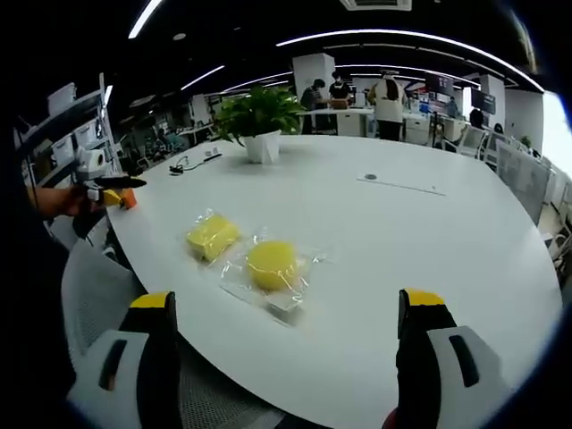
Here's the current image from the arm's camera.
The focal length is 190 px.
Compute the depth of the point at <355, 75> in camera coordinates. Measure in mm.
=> 5023 millimeters
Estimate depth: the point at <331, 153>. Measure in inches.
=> 30.9 inches
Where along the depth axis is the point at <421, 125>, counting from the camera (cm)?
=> 217.3 centimeters
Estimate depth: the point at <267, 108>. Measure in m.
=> 0.648 meters
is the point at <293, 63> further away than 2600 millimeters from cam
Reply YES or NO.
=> YES
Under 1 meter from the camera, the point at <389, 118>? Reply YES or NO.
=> NO
